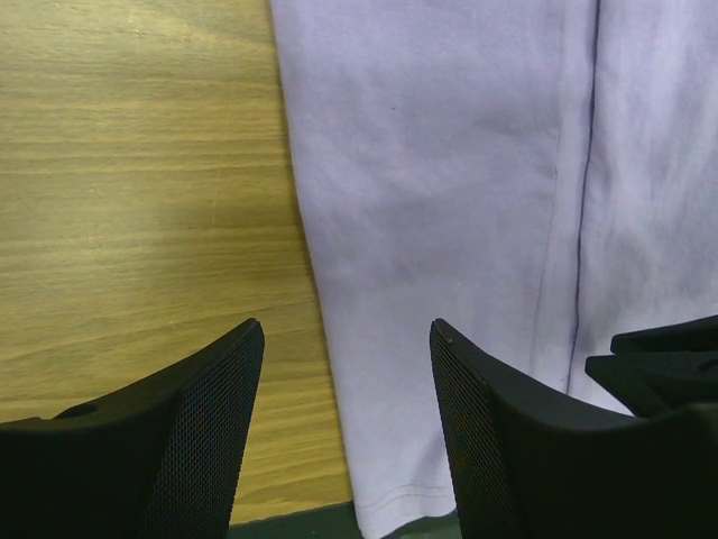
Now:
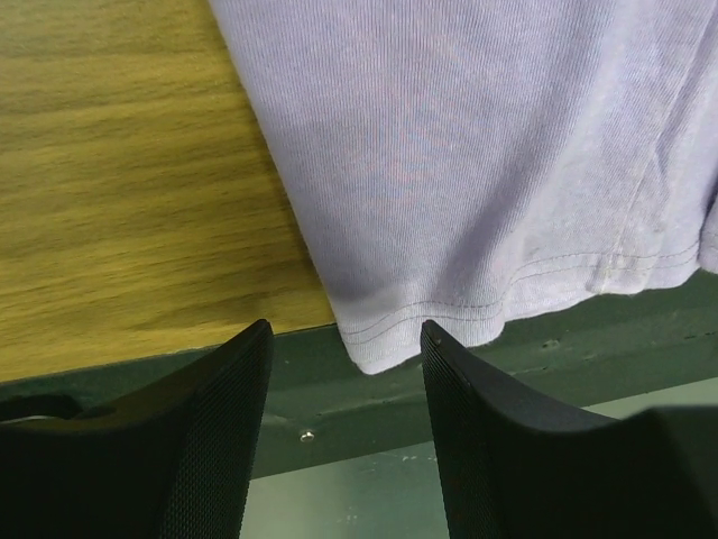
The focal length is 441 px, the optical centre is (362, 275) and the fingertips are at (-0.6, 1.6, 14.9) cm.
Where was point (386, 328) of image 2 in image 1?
[385, 503]
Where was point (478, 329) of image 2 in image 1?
[442, 504]
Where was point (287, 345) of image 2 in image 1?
[315, 519]
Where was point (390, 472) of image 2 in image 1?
out of view
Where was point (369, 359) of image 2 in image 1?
[373, 528]
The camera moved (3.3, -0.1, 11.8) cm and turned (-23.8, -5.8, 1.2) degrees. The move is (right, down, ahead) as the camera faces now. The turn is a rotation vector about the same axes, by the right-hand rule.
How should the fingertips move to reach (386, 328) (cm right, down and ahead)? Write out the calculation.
Same point in image 1: (385, 503)
Lens distortion: small
With the camera's turn undone = (385, 503) rotated by (23.8, 5.8, -1.2) degrees = (428, 302)
Parallax in x = 428 - 386 = 42 px
Pixels from centre = 428 - 362 = 66 px
Depth = (focal length * move right - pixels from centre * move ahead) / parallax = (441 * 3.3 - 66 * 11.8) / 42 = (1455.3 - 778.8) / 42 = 676.5 / 42 = 16.1 cm
Right of the camera = (x - centre x) * depth / focal length = (386 - 362) * 16.1 / 441 = 0.9 cm
Down from the camera = (y - centre y) * depth / focal length = (328 - 275) * 16.1 / 441 = 1.9 cm
From the fingertips = (right, down, depth) - fingertips = (0.9, 1.9, 16.1) - (-0.6, 1.6, 14.9) = (1.5, 0.3, 1.2) cm
Between the fingers? maybe
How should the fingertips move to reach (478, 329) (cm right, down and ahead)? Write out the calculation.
Same point in image 1: (442, 504)
Lens distortion: small
With the camera's turn undone = (442, 504) rotated by (23.8, 5.8, -1.2) degrees = (481, 304)
Parallax in y = 304 - 329 = -25 px
Pixels from centre = 304 - 275 = 29 px
Depth = (focal length * move down - pixels from centre * move ahead) / parallax = (441 * (-0.1) - 29 * 11.8) / (-25) = (-44.1 - 342.2) / (-25) = -386.3 / (-25) = 15.5 cm
Right of the camera = (x - centre x) * depth / focal length = (478 - 362) * 15.5 / 441 = 4.1 cm
Down from the camera = (y - centre y) * depth / focal length = (329 - 275) * 15.5 / 441 = 1.9 cm
From the fingertips = (right, down, depth) - fingertips = (4.1, 1.9, 15.5) - (-0.6, 1.6, 14.9) = (4.7, 0.3, 0.6) cm
Between the fingers? maybe
